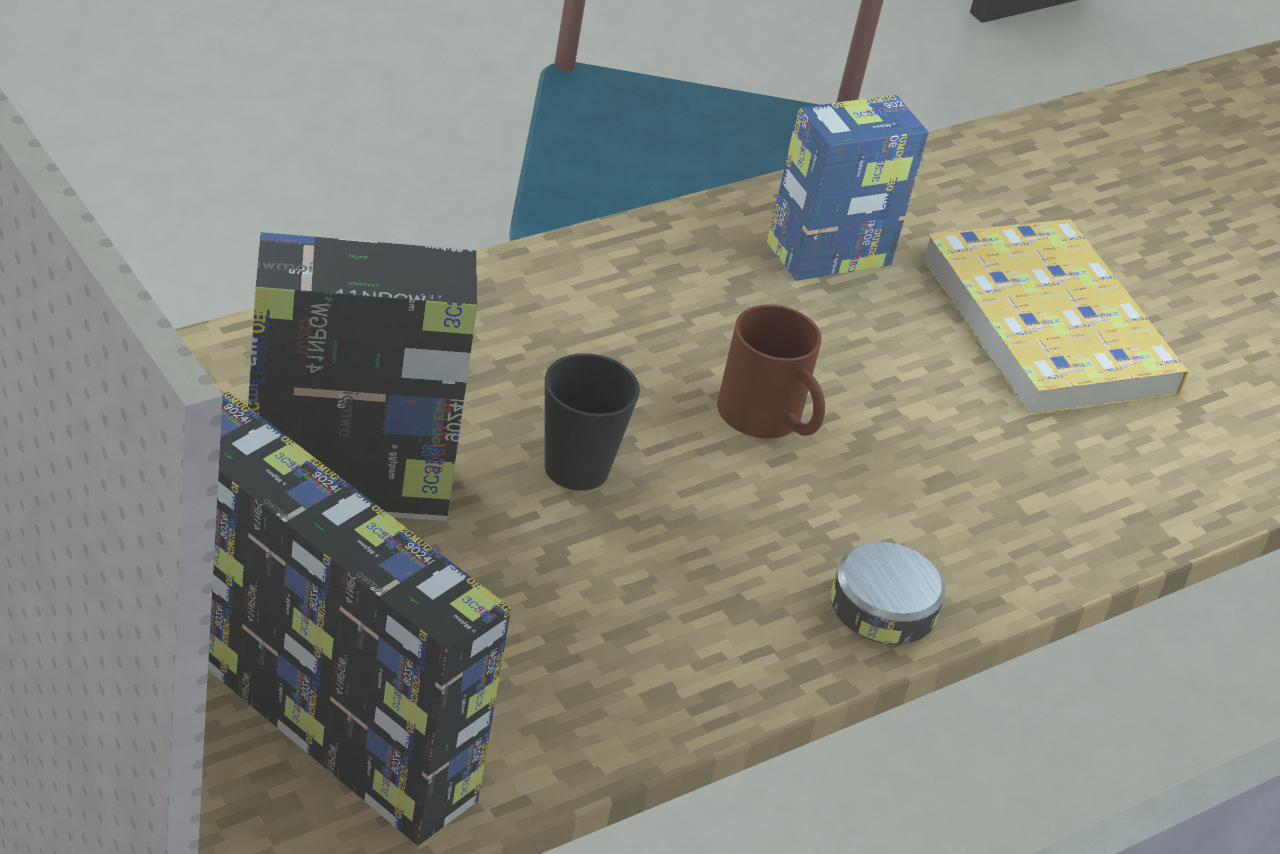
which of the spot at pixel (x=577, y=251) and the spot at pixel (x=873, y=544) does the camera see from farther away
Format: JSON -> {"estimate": "spot at pixel (x=577, y=251)"}
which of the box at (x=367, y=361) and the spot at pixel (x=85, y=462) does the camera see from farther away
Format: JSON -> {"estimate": "box at (x=367, y=361)"}
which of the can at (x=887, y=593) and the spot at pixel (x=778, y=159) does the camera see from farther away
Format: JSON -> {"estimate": "spot at pixel (x=778, y=159)"}
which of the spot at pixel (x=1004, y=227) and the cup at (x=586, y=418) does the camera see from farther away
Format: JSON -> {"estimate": "spot at pixel (x=1004, y=227)"}
